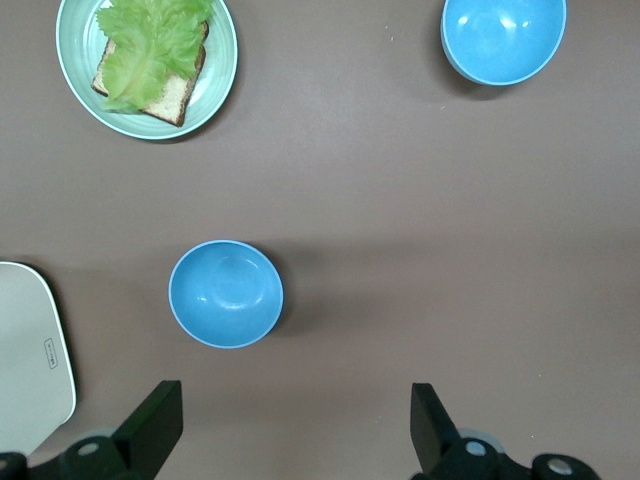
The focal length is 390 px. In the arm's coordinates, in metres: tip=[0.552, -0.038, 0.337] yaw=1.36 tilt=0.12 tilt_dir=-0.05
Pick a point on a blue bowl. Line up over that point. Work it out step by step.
Blue bowl: pixel (225, 287)
Going straight down, the gripper lands at: (309, 236)
Error right in the picture ≈ -0.110 m
Error up in the picture ≈ -0.061 m
Picture right, in the arm's axes = (cos(yaw), sin(yaw)) = (cos(1.36), sin(1.36)) = (0.209, 0.978)
Picture up, in the arm's axes = (-sin(yaw), cos(yaw)) = (-0.978, 0.209)
Move = error right × picture right + error up × picture up = -0.110 × (0.209, 0.978) + (-0.061) × (-0.978, 0.209) = (0.037, -0.120) m
Goal = tip + move = (0.552, -0.038) + (0.037, -0.120) = (0.589, -0.158) m
Length of the move = √(0.037² + (-0.120)²) = 0.126 m
Lined up to begin with (within 0.02 m)? 0.126 ≥ 0.02, so no
